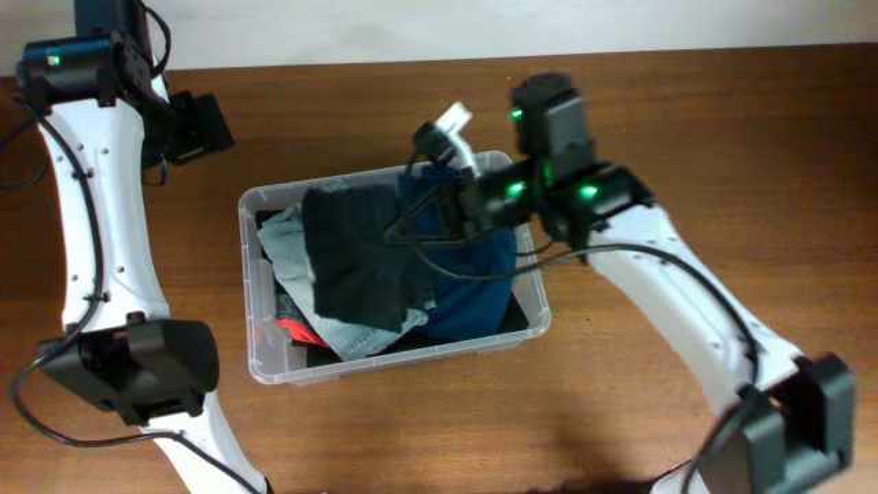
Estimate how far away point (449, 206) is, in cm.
61.7
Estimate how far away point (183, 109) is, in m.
0.675
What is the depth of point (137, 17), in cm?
58.9
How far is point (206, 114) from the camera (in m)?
0.698
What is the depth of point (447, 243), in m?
0.611
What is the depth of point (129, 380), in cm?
51.4
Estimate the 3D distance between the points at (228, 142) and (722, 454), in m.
0.568
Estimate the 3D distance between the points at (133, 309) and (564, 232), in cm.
35.5
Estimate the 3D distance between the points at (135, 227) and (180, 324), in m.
0.085
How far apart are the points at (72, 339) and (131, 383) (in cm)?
7.3
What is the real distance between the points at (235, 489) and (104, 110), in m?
0.383
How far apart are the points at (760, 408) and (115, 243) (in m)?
0.475
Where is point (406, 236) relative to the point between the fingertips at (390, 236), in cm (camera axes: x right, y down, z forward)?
1.7, 0.0, -0.6
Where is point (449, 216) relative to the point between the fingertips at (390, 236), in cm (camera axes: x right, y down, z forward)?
5.9, -2.0, -1.0
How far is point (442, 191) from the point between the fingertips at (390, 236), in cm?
7.0
